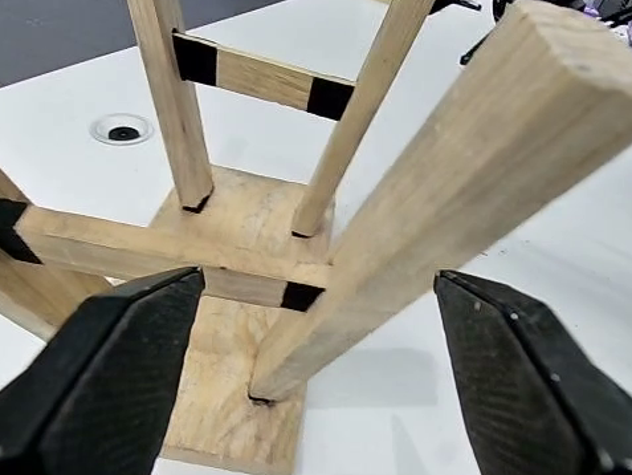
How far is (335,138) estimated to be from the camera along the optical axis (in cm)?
24.0

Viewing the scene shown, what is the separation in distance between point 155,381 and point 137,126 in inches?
16.78

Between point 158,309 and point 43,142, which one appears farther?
point 43,142

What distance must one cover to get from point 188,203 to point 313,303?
194 millimetres

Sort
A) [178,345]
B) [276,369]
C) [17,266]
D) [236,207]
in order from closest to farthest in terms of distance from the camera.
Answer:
[178,345], [17,266], [276,369], [236,207]

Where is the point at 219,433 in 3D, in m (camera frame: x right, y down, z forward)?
(-0.054, 0.108, 0.218)

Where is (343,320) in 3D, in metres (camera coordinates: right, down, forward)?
(0.009, 0.028, 0.133)

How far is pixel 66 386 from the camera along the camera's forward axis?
0.179 feet

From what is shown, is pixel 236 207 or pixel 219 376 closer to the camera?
pixel 219 376

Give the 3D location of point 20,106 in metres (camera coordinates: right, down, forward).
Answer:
(-0.303, -0.133, 0.431)

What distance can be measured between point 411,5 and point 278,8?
678 mm

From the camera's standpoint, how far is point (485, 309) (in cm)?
7.2

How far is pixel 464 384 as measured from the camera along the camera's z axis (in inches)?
3.17

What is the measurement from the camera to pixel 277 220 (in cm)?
32.2

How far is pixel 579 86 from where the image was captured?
0.200 feet

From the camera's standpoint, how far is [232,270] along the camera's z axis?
138mm

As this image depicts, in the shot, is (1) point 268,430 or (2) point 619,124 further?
(1) point 268,430

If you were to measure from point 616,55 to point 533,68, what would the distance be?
0.049 feet

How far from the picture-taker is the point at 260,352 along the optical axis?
242 millimetres

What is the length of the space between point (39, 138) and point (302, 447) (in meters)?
0.377

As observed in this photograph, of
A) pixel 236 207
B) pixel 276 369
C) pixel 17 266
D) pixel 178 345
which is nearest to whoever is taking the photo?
pixel 178 345

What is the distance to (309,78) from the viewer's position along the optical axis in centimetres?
21.8

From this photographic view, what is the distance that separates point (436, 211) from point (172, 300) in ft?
0.196
